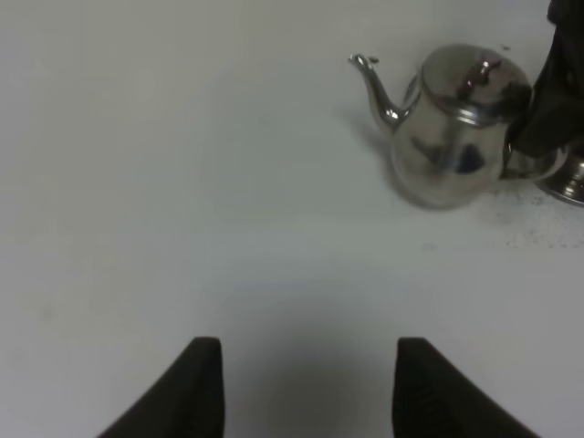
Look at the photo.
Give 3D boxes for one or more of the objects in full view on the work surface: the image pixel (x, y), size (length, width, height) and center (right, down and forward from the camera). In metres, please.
1. silver metal object: [449, 146], [0.167, 0.065, 0.113], [0.113, -0.063, 0.418] m

